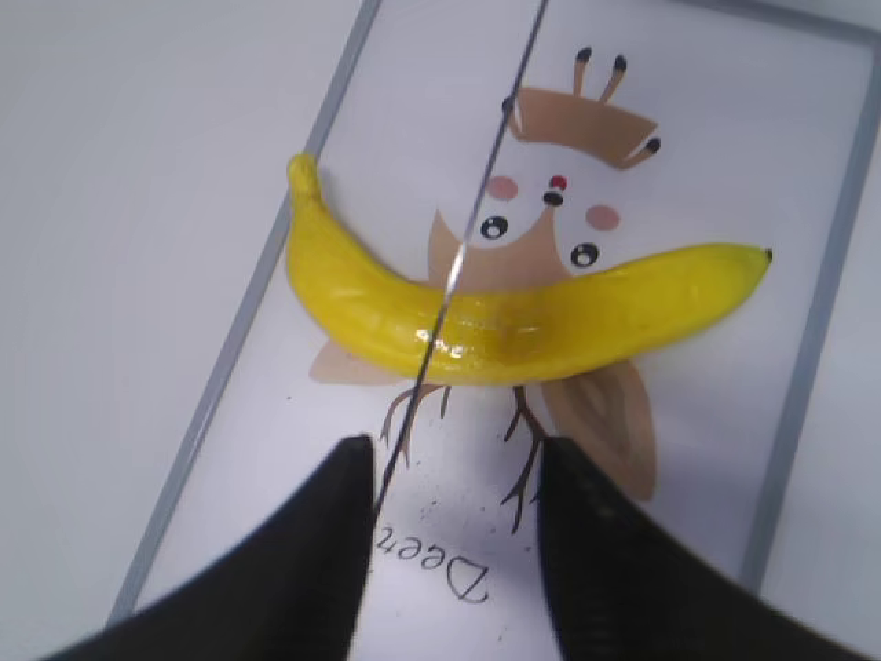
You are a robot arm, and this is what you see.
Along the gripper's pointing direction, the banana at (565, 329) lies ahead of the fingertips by 4.6 inches.
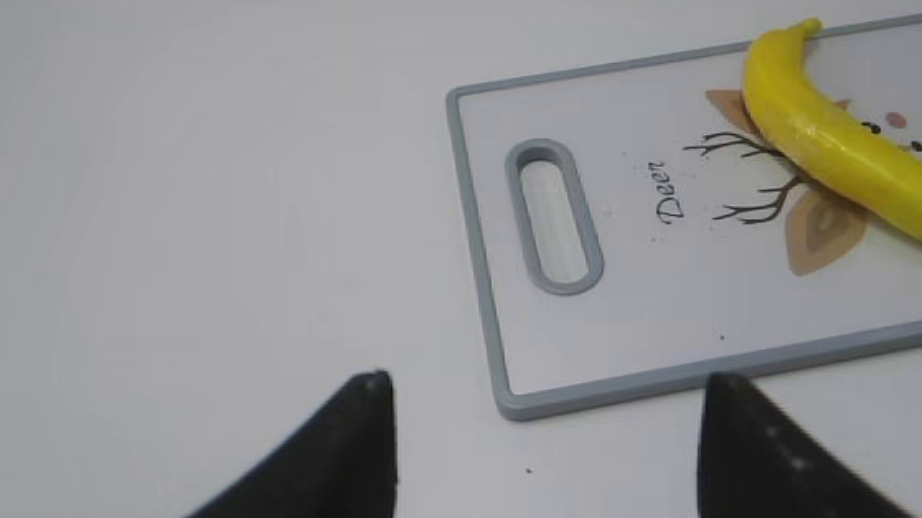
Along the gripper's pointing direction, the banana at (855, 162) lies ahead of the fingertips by 11.7 inches.
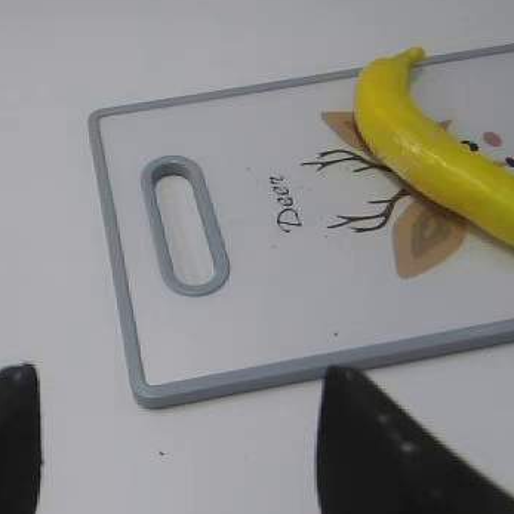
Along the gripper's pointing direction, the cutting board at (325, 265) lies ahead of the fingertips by 11.3 inches.
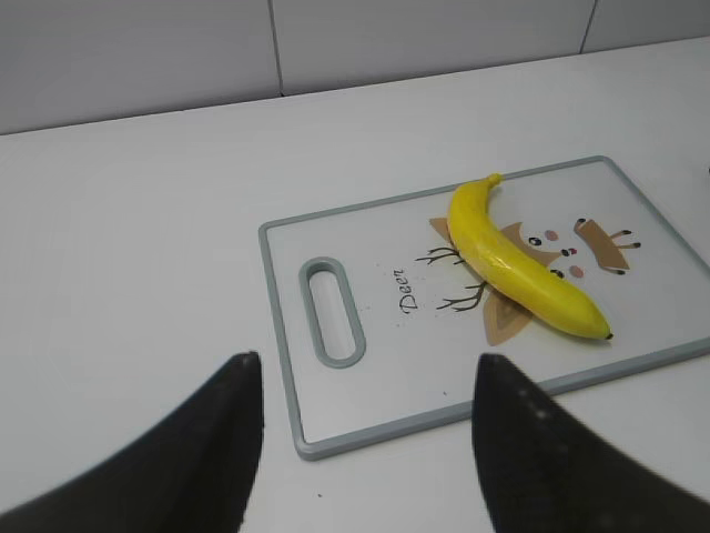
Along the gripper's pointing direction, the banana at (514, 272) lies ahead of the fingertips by 11.7 inches.
